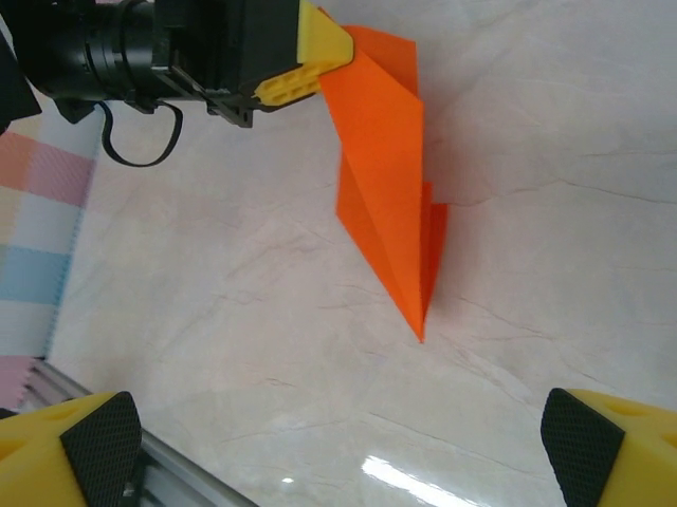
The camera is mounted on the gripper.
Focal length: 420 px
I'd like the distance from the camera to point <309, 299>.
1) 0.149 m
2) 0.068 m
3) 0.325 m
3
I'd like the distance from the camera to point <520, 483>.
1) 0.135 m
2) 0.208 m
2
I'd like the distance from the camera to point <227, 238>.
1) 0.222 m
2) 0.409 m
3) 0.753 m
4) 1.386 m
2
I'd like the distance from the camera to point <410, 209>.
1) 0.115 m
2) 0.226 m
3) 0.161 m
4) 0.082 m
2
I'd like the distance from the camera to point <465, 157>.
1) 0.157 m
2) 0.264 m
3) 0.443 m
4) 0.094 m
2
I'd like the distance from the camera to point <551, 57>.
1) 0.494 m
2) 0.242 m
2
